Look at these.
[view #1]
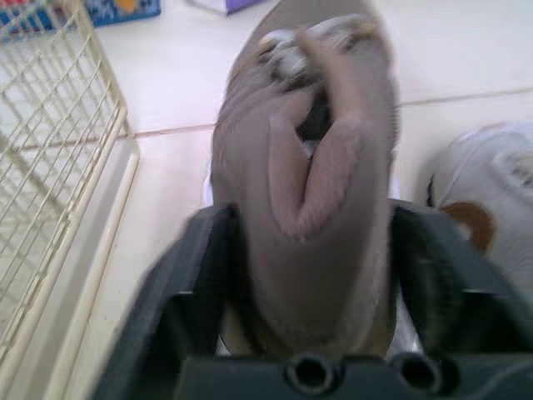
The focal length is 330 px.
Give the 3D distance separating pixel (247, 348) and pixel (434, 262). roughly 48 millimetres
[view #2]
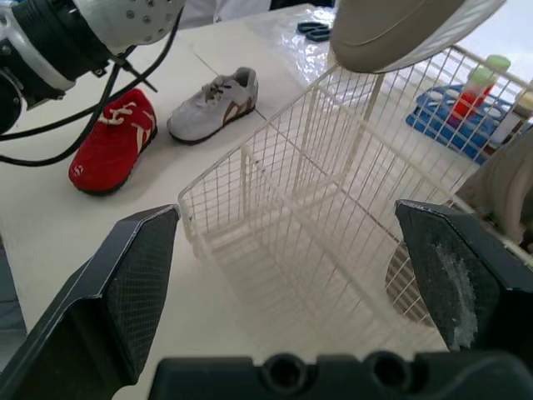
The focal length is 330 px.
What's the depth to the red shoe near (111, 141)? roughly 402 millimetres
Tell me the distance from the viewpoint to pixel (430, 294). roughly 82 millimetres
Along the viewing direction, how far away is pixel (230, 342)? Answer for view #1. roughly 81 millimetres
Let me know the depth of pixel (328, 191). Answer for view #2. roughly 438 millimetres
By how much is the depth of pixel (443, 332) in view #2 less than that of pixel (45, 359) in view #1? 60 millimetres
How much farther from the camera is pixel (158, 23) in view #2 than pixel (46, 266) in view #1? 89 millimetres
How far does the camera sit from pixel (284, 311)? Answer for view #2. roughly 331 millimetres
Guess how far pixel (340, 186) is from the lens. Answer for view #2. roughly 444 millimetres
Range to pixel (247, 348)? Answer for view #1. roughly 80 millimetres
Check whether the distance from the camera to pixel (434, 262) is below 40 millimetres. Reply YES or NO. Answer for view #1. NO
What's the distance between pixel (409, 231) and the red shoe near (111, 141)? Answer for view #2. roughly 396 millimetres
